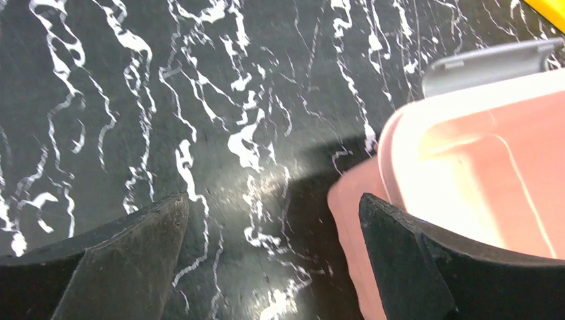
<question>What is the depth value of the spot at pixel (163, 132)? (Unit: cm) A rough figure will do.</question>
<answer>~25 cm</answer>
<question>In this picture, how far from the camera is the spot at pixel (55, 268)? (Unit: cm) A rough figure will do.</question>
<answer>~6 cm</answer>
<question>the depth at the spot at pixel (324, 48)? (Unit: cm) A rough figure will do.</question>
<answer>~30 cm</answer>
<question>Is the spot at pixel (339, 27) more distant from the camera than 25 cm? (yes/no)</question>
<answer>yes</answer>
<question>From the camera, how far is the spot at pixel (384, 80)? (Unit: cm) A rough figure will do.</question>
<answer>~31 cm</answer>
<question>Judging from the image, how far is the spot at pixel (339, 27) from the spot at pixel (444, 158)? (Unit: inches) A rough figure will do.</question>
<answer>~7 in</answer>
